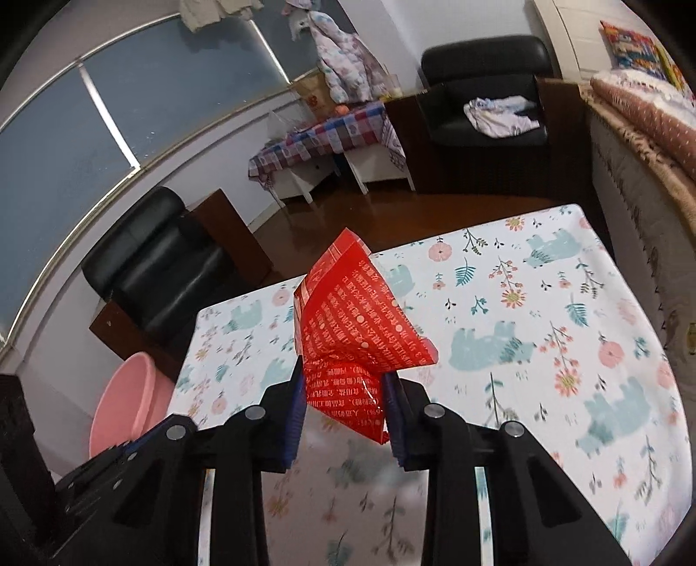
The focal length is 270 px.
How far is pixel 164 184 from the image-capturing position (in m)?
1.403

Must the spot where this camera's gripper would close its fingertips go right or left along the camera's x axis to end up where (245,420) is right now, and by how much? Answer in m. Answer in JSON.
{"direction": "left", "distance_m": 0.031}

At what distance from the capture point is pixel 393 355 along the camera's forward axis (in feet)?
0.312

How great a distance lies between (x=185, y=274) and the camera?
43.18 inches

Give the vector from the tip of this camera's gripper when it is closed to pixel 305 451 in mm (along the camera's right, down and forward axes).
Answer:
(-31, 81, 47)

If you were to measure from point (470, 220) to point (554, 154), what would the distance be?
49.0cm

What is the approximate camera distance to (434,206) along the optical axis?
1.212 m

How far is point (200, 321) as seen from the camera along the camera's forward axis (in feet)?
1.161

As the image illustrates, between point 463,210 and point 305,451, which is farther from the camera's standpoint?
point 463,210

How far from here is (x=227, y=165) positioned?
1734 millimetres

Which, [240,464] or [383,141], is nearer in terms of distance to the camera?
[240,464]

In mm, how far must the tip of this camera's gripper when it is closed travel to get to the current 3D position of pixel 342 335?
39

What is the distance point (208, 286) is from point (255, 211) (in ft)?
3.660

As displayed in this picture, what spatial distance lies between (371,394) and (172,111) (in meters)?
2.170

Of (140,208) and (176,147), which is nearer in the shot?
(140,208)

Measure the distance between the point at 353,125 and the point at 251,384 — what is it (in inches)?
54.81

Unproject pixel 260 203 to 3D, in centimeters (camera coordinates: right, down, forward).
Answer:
(-69.9, -75.9, 203.9)

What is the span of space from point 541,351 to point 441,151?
1.169 metres

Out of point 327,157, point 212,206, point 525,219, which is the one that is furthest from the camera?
point 327,157

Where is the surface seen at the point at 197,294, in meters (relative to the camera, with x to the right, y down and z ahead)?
(-0.666, -0.006, 1.076)

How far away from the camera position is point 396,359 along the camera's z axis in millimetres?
96

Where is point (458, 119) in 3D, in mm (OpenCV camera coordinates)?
(526, -820, 972)

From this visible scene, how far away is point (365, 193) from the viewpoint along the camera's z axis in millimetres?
1632

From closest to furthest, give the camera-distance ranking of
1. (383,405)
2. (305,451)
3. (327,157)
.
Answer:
(383,405), (305,451), (327,157)

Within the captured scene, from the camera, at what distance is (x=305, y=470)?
16.4 cm

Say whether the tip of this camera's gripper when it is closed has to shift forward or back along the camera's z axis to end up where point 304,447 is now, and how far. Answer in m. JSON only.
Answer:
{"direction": "forward", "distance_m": 0.049}

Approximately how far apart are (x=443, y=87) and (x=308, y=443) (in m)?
1.609
